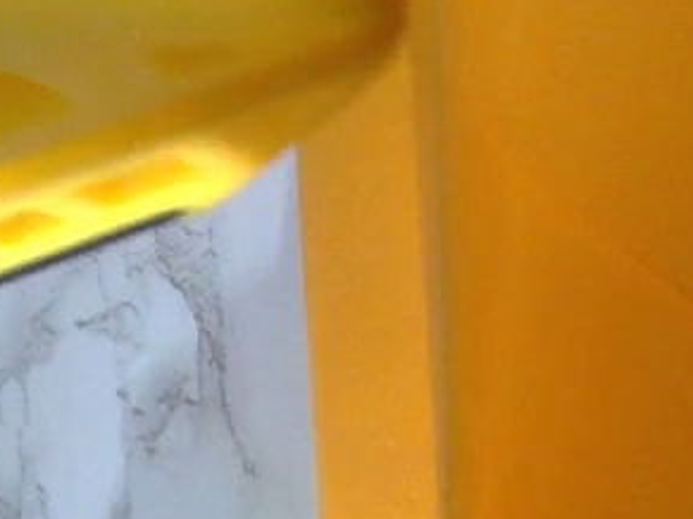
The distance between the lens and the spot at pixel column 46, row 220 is 8.6 cm.
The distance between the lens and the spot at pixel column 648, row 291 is 9.0 cm.
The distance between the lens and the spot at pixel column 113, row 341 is 19.4 cm.
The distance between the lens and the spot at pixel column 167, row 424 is 17.0 cm.
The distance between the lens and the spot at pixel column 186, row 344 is 16.9 cm.
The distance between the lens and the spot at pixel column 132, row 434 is 18.0 cm.
